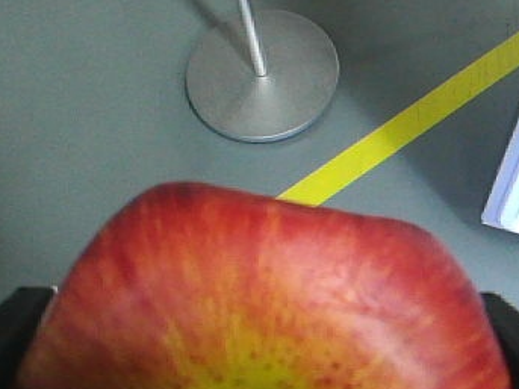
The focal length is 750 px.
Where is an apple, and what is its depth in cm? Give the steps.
Location: (254, 370)
Edge pixels: (21, 364), (503, 364)
Size in pixels = 503 - 21 = 482 px
True size ~ 6.1 cm
Distance from the camera = focal length * true size / size in pixels = 750 * 6.1 / 482 = 9.5 cm
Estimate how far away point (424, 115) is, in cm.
127.0
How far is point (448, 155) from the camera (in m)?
1.230
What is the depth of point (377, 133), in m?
1.264
